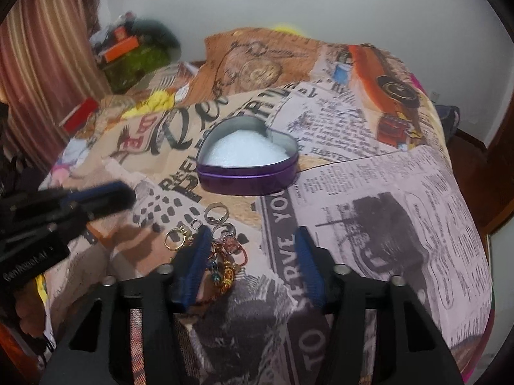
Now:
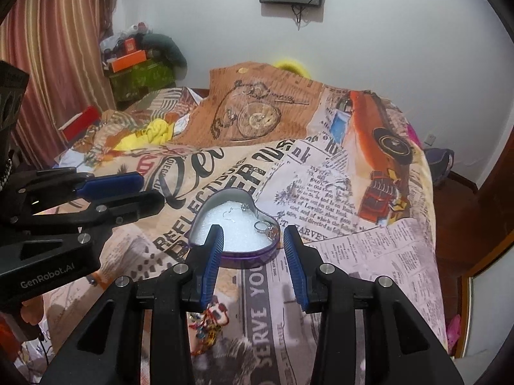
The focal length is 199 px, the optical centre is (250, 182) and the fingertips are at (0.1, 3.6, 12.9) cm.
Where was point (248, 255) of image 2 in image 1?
[267, 170]
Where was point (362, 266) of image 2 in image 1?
[393, 185]
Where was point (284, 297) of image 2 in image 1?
[314, 220]
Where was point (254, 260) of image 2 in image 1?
[274, 184]
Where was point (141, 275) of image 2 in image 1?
[145, 218]
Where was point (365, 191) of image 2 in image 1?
[378, 119]
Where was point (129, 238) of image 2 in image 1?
[132, 184]
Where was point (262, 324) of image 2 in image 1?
[293, 254]
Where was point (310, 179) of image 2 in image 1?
[320, 109]
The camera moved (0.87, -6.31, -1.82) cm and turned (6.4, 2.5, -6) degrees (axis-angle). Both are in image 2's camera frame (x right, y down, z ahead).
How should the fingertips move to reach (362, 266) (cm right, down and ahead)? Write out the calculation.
Match in image 1: (393, 185)
Lens distortion: too large to triangulate
Depth ≈ 19.9 cm
Right of the camera ≈ 13.6 cm
Down from the camera ≈ 10.2 cm
From the fingertips = (right, down, depth) − fingertips = (13.6, 10.2, 19.9) − (0.1, 3.6, 12.9) = (13.5, 6.6, 7.0) cm
Between the fingers? no
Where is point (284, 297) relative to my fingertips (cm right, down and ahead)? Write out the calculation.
Match in image 1: (314, 220)
Lens distortion: too large to triangulate
Depth ≈ 17.9 cm
Right of the camera ≈ 3.5 cm
Down from the camera ≈ 12.0 cm
From the fingertips = (right, down, depth) − fingertips = (3.5, 12.0, 17.9) − (0.1, 3.6, 12.9) = (3.4, 8.4, 5.0) cm
Between the fingers? no
